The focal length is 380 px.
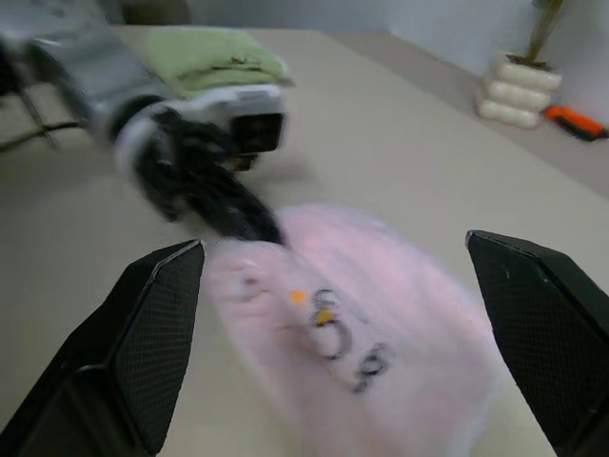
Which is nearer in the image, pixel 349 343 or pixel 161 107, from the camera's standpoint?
pixel 349 343

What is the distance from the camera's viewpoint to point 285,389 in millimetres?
184

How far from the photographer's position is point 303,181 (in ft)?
1.10

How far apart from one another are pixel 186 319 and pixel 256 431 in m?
0.12

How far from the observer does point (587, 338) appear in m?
0.06

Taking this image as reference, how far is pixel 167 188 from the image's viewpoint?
211 mm

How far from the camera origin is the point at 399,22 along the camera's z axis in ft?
2.67

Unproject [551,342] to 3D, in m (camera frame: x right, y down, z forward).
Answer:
(0.046, 0.021, 0.068)

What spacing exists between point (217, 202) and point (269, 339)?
7.8 cm

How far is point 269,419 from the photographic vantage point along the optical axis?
18.0 centimetres

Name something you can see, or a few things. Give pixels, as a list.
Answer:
- towel (371, 324)

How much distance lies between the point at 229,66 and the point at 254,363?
36.6 cm

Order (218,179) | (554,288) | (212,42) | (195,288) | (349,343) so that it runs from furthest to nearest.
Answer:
(212,42) > (218,179) > (349,343) > (195,288) > (554,288)

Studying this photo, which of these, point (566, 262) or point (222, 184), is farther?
point (222, 184)

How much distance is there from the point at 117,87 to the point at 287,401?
208 mm

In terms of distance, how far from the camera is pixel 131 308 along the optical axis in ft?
0.21

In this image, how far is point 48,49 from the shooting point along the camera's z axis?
22.3cm

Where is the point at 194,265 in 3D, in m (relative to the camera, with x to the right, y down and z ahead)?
(-0.027, 0.010, 0.095)
